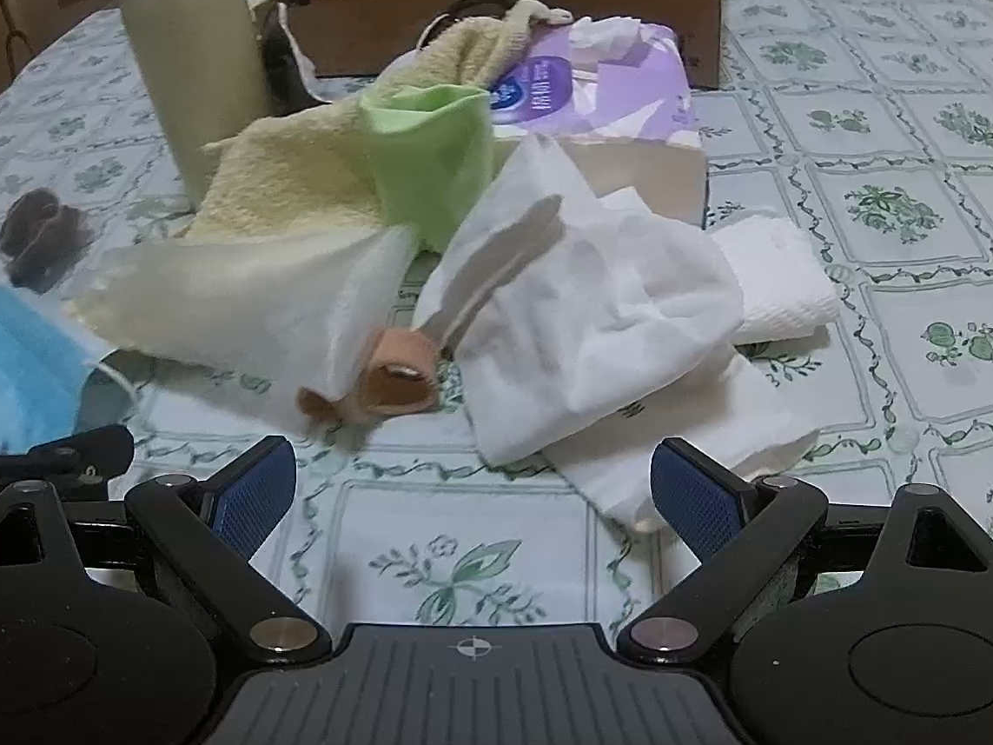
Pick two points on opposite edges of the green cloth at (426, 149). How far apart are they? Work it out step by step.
Real span ≈ 6.5 cm
Edge pixels: (423, 88), (433, 250)
Span in pixels = √((433 - 423)² + (250 - 88)²) = 162 px
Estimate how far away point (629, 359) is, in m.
0.187
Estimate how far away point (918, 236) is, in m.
0.253
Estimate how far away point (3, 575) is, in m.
0.055
